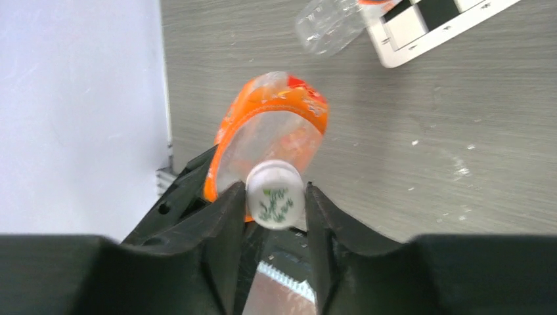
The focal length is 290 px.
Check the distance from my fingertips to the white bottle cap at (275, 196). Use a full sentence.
The white bottle cap at (275, 196) lies roughly 13 millimeters from the fingertips.

